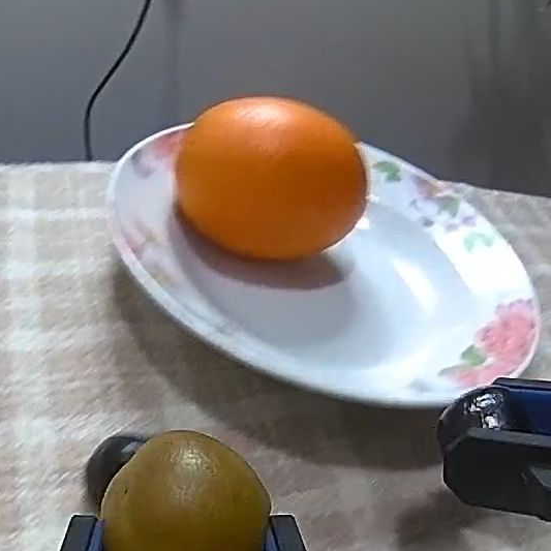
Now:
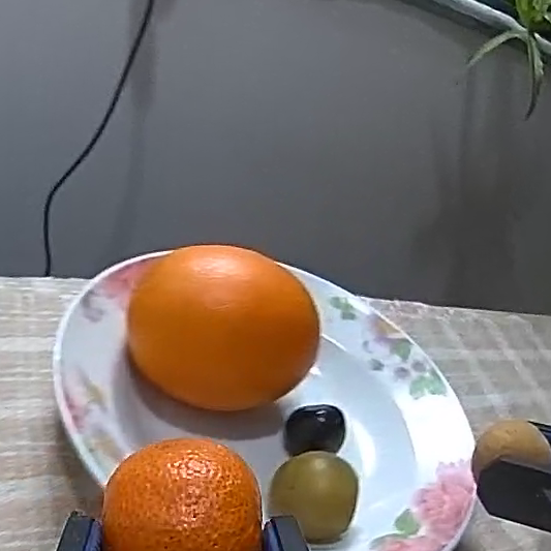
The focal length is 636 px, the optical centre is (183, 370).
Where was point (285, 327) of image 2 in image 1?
[331, 171]
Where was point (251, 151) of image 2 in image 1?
[284, 56]
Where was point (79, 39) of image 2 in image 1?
out of view
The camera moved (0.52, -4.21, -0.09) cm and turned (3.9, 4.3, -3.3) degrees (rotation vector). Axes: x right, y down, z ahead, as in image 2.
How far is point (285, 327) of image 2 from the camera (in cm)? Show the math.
Same point in image 1: (331, 171)
Lens distortion: too large to triangulate
Estimated depth ≈ 23.3 cm
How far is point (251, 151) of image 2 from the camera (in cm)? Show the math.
Same point in image 1: (284, 56)
Lens distortion: too large to triangulate
Estimated depth ≈ 48.6 cm
